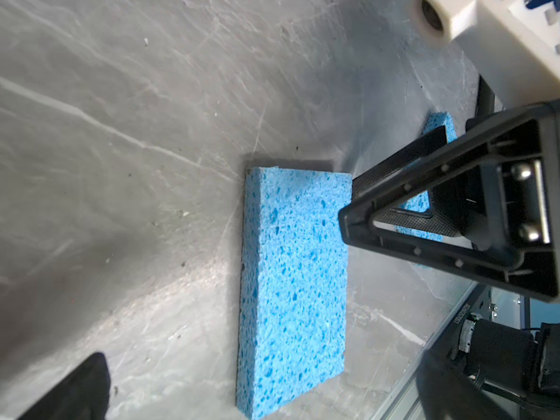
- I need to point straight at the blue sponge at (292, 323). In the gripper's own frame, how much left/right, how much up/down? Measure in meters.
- right by 0.015 m / down by 0.048 m
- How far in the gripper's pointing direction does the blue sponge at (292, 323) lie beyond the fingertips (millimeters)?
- about 59 mm
